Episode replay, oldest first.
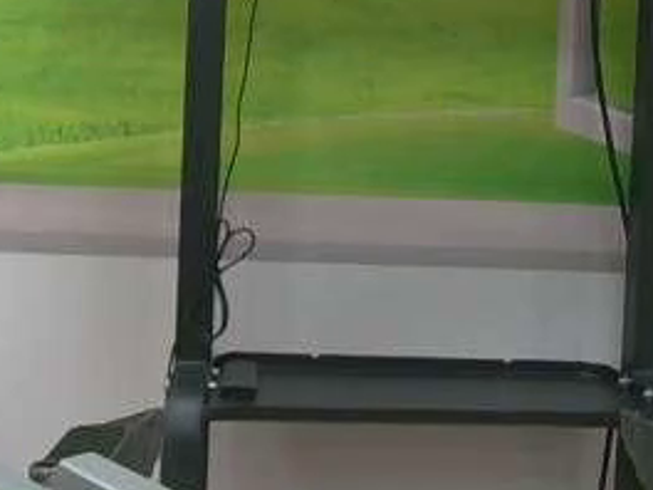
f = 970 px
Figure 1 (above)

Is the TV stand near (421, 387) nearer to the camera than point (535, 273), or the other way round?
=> the TV stand near (421, 387)
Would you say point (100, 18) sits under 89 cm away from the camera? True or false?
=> false
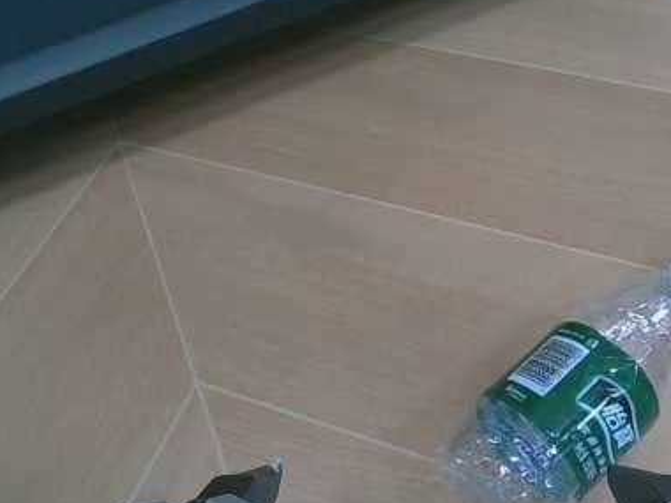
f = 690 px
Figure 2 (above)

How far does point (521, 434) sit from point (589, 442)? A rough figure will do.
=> 3 cm
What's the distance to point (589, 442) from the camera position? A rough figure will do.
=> 26 cm
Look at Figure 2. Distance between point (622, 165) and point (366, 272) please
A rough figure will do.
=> 17 cm
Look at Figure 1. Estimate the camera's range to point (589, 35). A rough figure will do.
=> 119 cm
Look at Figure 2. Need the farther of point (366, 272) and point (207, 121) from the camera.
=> point (207, 121)
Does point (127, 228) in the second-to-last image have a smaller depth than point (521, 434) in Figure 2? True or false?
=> false
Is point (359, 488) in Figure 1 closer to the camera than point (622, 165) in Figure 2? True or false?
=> false
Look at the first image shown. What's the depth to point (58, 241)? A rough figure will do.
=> 120 cm
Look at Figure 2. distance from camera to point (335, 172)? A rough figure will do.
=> 44 cm
